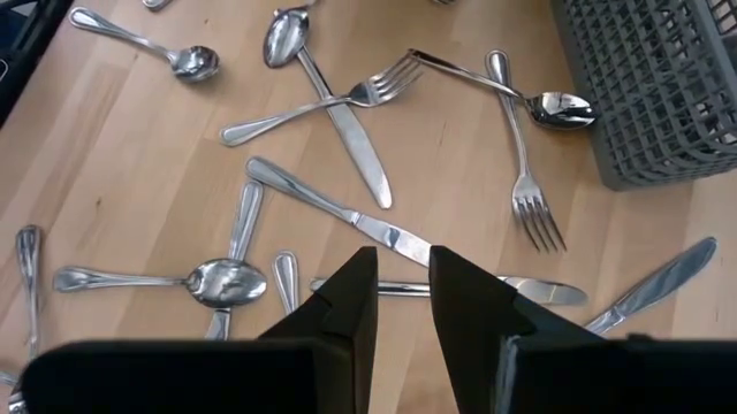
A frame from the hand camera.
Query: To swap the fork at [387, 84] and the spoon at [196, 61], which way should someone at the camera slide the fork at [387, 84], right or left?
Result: left
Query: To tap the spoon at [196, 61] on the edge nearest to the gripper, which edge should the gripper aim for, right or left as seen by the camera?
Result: right
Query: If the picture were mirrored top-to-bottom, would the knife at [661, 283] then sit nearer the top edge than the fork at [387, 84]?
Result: yes
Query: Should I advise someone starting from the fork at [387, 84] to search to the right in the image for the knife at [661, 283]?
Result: yes
